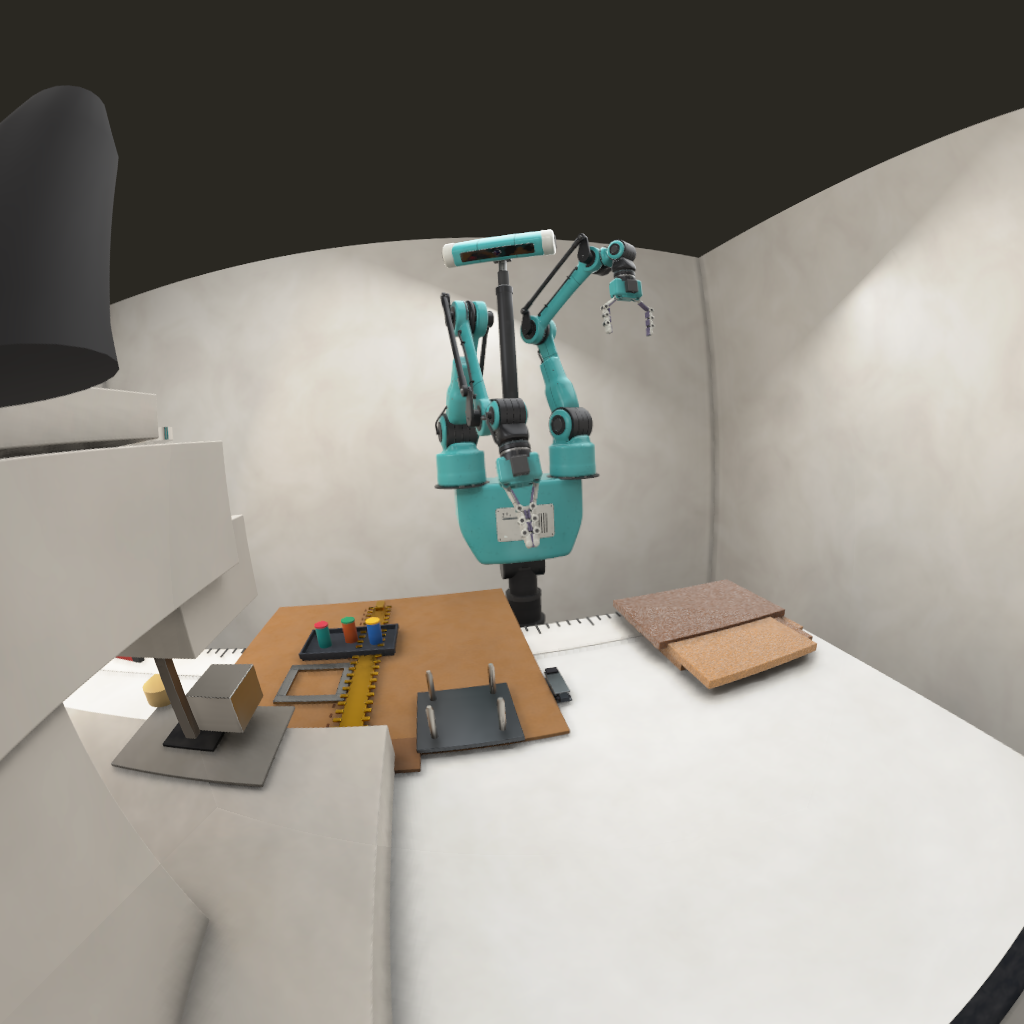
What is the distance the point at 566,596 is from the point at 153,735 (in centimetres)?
226.8

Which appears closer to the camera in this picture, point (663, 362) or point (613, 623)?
point (613, 623)

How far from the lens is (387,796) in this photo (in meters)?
0.467

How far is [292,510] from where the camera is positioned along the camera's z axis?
2173 millimetres

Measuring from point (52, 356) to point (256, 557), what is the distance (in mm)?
2477

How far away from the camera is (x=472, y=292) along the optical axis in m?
2.147

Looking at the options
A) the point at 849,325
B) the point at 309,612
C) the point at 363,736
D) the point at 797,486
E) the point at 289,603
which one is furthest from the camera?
the point at 289,603

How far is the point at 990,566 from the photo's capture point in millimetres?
832

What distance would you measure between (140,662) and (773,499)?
272.0 centimetres

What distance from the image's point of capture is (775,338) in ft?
6.078

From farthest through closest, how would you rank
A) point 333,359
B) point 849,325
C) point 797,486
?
point 333,359 → point 797,486 → point 849,325

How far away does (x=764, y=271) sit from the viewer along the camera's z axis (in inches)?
70.88

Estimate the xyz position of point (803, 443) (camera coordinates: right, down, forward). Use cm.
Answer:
(142.5, -33.5, 179.0)

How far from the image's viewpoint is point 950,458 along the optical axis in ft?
3.254

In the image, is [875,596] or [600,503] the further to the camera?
[600,503]

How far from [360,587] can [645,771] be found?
206.1 centimetres

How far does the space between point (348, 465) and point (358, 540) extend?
40.9 cm

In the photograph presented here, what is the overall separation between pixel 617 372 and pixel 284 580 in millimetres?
2238

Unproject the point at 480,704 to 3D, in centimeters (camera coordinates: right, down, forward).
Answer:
(-5.5, 33.6, 71.1)

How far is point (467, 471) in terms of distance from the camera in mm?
1261

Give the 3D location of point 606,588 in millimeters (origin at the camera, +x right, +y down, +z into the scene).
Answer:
(573, 464, 2580)

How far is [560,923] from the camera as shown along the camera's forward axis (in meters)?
0.306

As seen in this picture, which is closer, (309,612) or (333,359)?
(309,612)
